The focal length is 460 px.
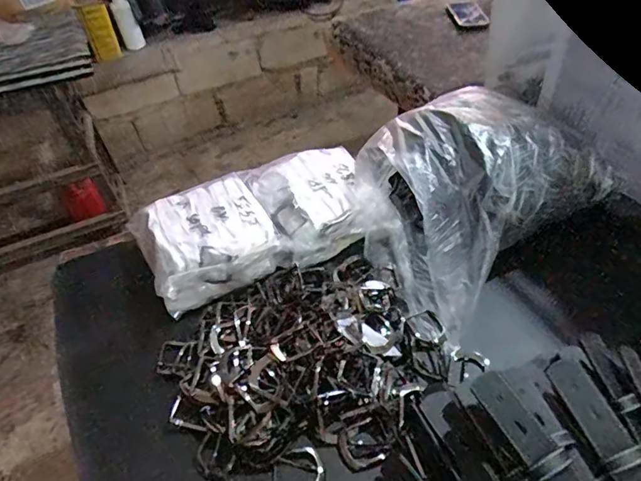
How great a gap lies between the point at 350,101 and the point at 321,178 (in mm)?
1691

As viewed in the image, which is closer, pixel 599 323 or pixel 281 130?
pixel 599 323

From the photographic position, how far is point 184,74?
219.1cm

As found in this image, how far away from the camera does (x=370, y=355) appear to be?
1.719 feet

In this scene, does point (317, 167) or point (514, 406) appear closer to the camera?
point (514, 406)

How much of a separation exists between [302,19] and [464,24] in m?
1.19

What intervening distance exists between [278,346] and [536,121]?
1.462 ft

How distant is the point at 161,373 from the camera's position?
557 mm

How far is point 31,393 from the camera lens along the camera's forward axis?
1390mm

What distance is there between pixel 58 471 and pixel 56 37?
1.25m

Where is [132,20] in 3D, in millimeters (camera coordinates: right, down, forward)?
(-901, -1053, 2208)

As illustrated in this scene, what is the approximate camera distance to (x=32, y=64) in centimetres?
132.4

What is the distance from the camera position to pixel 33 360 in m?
1.47

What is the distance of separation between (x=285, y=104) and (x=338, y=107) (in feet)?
1.30

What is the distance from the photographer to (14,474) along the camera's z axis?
1235 mm

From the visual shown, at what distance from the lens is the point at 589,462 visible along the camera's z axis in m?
0.40

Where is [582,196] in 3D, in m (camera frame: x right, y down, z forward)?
(0.360, -0.061, 0.633)

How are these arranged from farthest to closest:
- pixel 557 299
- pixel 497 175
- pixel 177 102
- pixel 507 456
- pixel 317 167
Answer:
pixel 177 102 → pixel 317 167 → pixel 557 299 → pixel 497 175 → pixel 507 456

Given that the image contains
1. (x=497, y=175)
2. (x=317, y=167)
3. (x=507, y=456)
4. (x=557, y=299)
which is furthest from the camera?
(x=317, y=167)

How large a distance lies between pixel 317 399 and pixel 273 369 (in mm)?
59

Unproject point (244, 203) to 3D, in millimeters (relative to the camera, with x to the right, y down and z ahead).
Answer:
(-108, -53, 652)

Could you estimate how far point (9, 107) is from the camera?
137.8 centimetres

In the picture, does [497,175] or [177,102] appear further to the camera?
[177,102]
